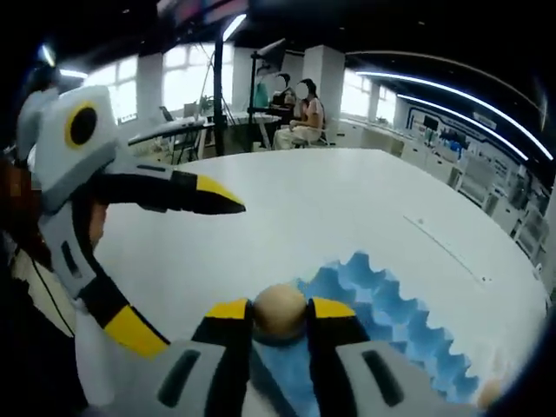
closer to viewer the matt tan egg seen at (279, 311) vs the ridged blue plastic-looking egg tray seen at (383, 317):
the matt tan egg
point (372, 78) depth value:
398.8 centimeters
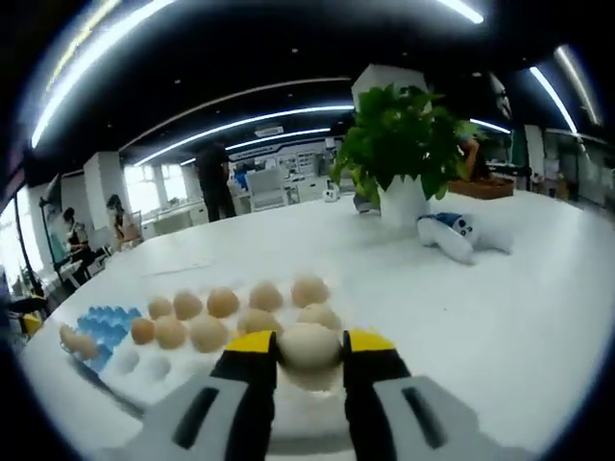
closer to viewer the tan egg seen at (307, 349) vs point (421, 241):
the tan egg seen at (307, 349)
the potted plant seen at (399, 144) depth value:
32.9 centimeters
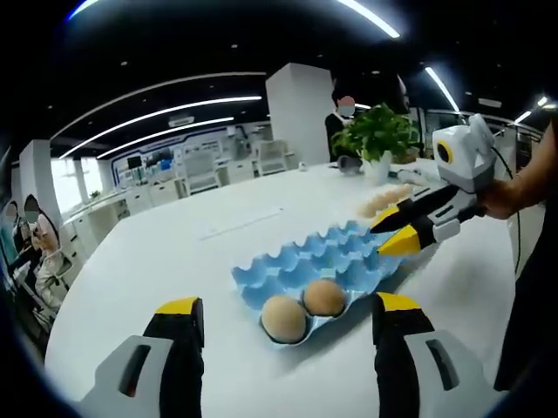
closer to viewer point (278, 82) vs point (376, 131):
point (376, 131)
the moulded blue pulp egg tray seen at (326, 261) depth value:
24.7 centimeters
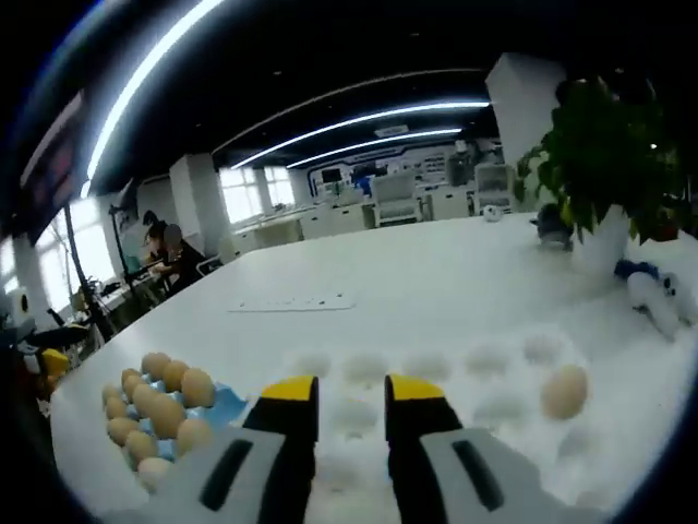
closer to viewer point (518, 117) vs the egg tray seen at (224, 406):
the egg tray seen at (224, 406)
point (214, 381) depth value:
23.0 centimeters
